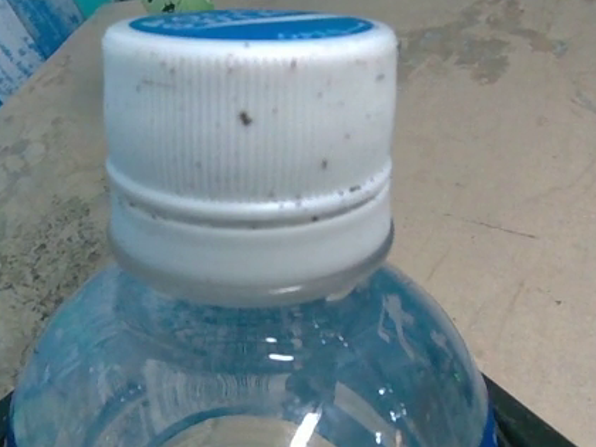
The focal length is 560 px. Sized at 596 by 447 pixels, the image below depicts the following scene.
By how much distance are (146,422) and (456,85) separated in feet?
1.353

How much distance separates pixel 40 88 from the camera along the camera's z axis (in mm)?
628

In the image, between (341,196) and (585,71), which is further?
(585,71)

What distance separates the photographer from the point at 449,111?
16.01 inches

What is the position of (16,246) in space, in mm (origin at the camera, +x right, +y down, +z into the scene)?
(-230, 19, 435)

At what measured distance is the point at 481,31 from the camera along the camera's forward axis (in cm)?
46.2

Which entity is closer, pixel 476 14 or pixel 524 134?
pixel 524 134

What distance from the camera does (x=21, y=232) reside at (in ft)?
1.461

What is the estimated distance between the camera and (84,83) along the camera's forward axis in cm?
60.4

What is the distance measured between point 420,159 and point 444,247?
0.077 meters

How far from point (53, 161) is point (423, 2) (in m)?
0.381

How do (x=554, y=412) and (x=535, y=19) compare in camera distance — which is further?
(x=535, y=19)

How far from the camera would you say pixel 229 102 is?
41mm

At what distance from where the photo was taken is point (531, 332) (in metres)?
0.282

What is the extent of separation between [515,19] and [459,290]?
0.272 meters

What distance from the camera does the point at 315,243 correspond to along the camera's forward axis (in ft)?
0.160

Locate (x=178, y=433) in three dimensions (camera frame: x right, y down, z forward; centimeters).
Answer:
(-1.1, 2.0, 5.3)
